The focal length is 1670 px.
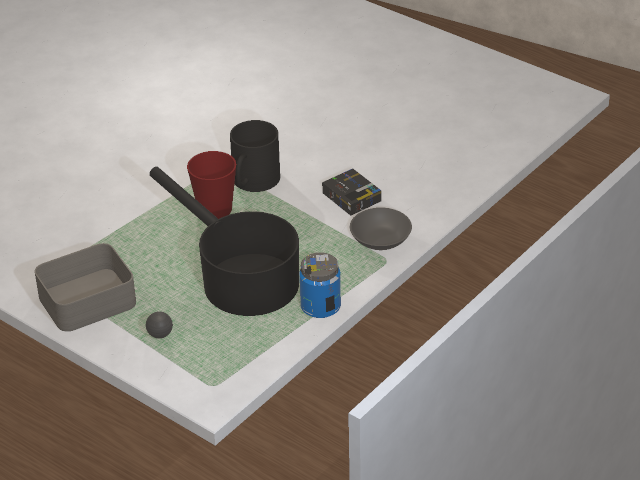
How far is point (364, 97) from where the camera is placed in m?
3.344

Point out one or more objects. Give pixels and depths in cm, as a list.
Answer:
- pot [243, 253]: 295.6 cm
- mug [255, 155]: 305.4 cm

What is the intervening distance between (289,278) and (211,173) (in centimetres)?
33.3

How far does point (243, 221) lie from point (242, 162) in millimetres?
192

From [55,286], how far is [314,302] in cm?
46.2

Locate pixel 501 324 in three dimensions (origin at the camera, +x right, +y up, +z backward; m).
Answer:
(0.281, -0.131, -2.593)

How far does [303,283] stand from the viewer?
2.789m

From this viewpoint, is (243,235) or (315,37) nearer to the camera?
(243,235)

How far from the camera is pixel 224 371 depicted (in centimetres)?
273.0

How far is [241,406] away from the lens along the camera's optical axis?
266.6 centimetres

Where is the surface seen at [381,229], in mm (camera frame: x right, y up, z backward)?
(110, 19, -3005)

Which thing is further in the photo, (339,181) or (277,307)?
(339,181)

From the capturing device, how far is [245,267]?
9.612 feet

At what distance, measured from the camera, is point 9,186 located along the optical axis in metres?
3.138

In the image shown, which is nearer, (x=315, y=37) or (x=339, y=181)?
(x=339, y=181)

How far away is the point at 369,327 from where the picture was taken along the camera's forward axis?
4218 mm

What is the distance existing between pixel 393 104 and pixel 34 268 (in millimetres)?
815

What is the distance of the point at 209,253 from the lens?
290.1 centimetres
